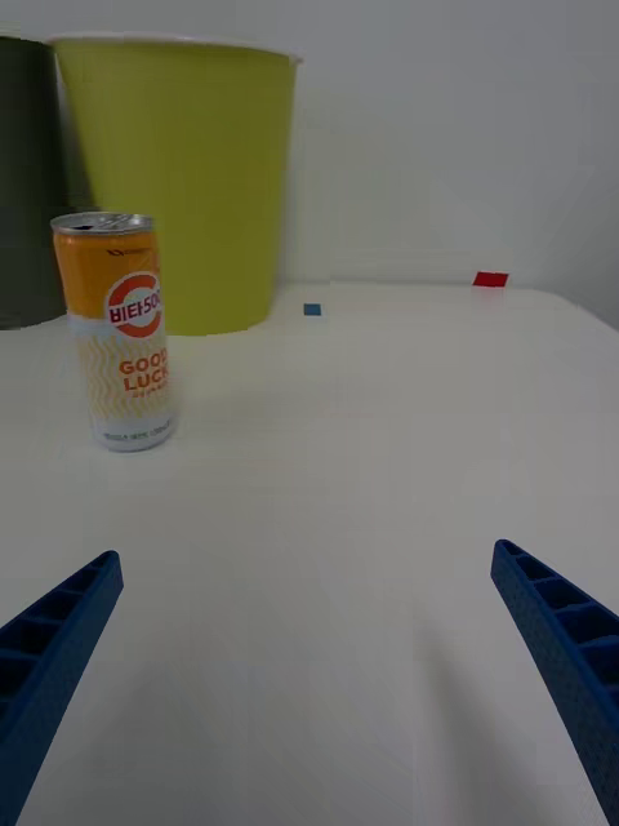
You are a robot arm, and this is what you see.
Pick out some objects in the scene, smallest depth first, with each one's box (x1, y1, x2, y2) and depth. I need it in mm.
orange soda can: [52, 212, 174, 452], 251 mm
yellow-green bucket: [52, 35, 298, 336], 382 mm
dark green bucket: [0, 36, 70, 329], 431 mm
blue square: [303, 303, 321, 316], 559 mm
red square: [473, 271, 508, 288], 662 mm

